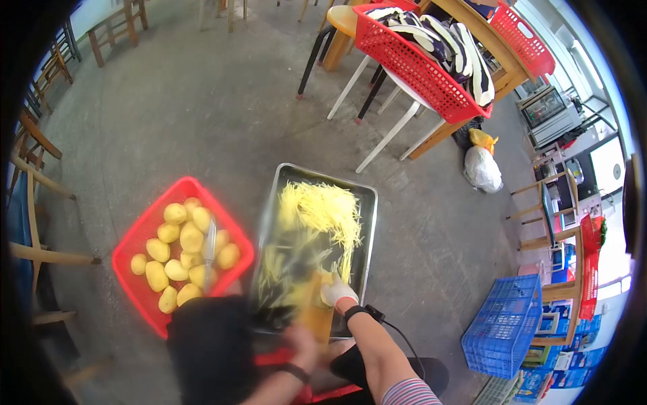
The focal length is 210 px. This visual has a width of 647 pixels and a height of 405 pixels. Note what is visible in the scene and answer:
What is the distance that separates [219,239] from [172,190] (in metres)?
0.193

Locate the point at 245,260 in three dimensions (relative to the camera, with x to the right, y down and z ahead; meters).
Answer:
(-0.205, 0.141, 0.506)

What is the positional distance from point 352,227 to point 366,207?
0.326 feet

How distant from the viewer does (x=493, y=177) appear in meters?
0.945

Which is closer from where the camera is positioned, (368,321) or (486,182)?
(368,321)

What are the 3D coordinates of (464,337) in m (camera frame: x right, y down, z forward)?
(0.783, 0.727, 0.778)

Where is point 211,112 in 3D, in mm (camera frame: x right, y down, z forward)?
(-427, -357, 645)

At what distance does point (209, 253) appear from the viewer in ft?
1.641

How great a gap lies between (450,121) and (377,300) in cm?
65.1

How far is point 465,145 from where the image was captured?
1053 mm

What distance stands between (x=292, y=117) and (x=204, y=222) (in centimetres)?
52.1

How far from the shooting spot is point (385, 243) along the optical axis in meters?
0.765

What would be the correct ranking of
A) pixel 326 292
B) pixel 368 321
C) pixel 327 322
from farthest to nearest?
1. pixel 326 292
2. pixel 327 322
3. pixel 368 321

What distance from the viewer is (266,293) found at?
582 mm

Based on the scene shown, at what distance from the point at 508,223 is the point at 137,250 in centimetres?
206.9

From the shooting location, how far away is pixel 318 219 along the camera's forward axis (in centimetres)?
67.8

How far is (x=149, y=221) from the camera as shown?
0.414 meters

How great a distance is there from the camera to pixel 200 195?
50.9cm

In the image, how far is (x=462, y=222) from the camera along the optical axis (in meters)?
0.946

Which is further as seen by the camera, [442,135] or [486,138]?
[486,138]

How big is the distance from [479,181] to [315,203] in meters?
1.025

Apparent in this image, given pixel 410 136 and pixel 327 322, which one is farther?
pixel 410 136

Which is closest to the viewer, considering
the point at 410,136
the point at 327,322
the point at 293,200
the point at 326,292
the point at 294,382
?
the point at 294,382
